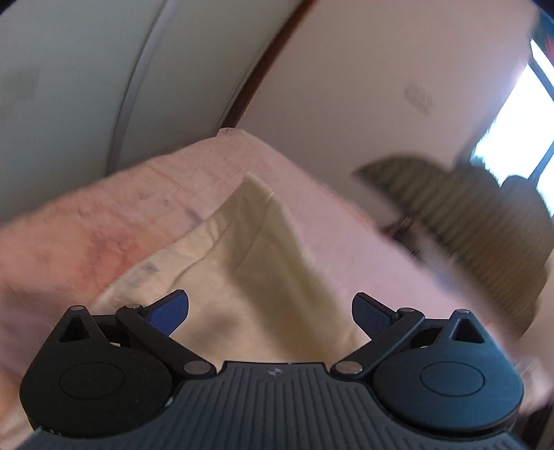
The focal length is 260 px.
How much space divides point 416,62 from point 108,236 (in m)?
1.423

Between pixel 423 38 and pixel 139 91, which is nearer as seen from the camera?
pixel 139 91

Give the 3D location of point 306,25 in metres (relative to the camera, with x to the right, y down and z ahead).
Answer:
(0.156, -1.062, 1.007)

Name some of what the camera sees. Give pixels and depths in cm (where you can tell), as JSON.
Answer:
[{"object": "bright window", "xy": [519, 132]}, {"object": "pink bed", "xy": [104, 235], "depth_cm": 20.3}, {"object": "padded headboard", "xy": [467, 222], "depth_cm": 118.4}]

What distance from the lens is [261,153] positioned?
0.540 m

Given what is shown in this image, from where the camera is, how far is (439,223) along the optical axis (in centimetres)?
124.3

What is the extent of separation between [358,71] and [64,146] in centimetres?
125.8

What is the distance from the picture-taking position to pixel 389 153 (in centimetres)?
120.1

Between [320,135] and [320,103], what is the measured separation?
0.174 m

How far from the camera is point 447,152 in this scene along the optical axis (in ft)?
3.623

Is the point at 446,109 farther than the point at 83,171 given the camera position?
Yes

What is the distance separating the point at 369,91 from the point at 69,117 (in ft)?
4.077

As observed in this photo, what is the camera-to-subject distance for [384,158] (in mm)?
1219

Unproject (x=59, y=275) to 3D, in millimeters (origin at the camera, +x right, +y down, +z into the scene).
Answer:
(-179, 35, 155)

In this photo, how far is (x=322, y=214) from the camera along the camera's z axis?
511 millimetres

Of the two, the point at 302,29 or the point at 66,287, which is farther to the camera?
the point at 302,29

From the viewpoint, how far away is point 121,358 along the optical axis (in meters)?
0.056

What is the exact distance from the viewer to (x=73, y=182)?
0.543 meters
